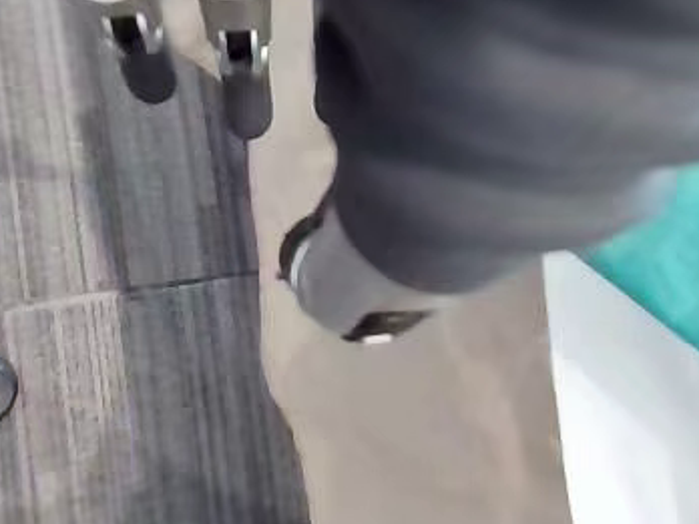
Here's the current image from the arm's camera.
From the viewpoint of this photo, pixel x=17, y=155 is 0.497 m away.
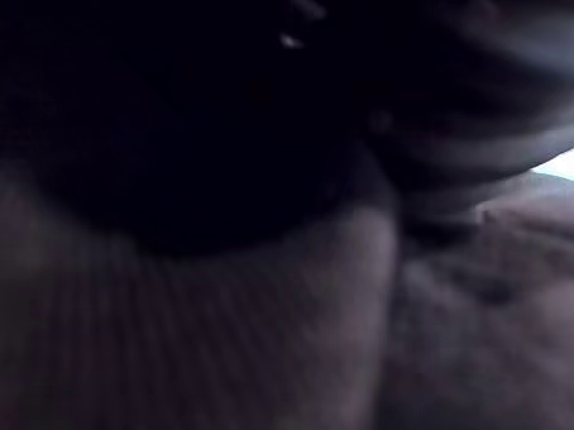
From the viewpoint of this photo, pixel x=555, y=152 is 0.070 m away.
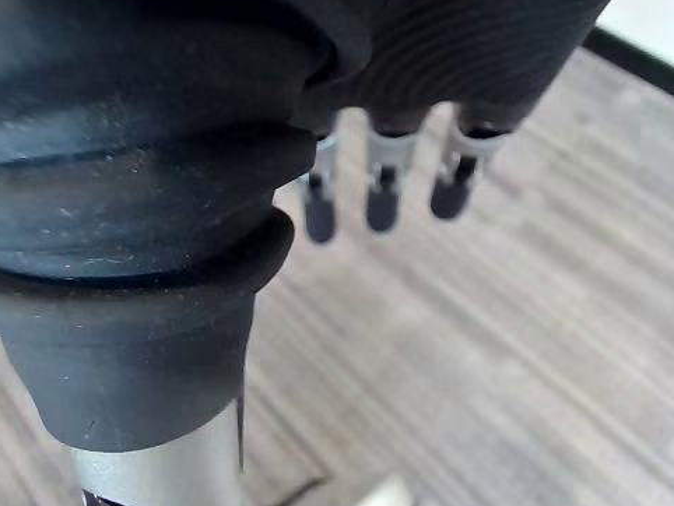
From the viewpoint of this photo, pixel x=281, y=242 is 0.077 m away.
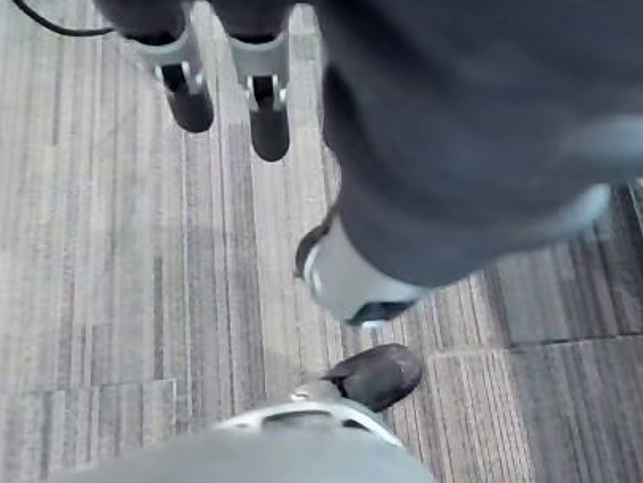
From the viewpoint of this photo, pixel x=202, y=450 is 0.154 m away.
